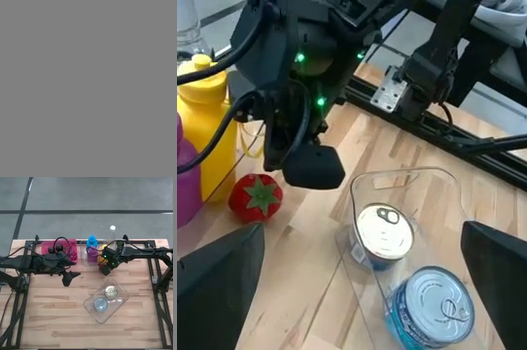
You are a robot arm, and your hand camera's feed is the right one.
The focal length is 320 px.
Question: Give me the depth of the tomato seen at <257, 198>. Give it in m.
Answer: ~0.382 m

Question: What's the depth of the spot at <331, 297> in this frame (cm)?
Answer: ~38.9 cm

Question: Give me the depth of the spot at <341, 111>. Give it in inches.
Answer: ~25.0 in

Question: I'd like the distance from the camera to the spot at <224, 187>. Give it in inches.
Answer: ~15.8 in

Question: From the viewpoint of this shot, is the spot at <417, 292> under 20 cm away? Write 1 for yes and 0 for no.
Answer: 0

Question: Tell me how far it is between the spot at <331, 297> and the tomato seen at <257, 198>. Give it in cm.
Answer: ~15.5 cm

